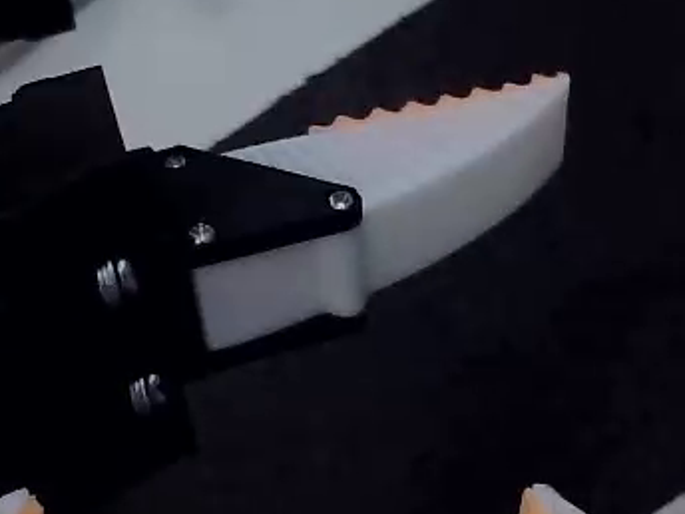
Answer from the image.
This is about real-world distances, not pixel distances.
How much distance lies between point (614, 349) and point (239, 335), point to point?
14.1 cm

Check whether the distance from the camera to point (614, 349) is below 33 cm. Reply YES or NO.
YES

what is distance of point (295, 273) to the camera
14.3 cm

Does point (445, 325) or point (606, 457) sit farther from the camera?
Point (445, 325)

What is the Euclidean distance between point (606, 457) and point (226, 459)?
11.2 cm

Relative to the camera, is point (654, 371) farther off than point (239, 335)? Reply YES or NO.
YES

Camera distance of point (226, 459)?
30.5 cm

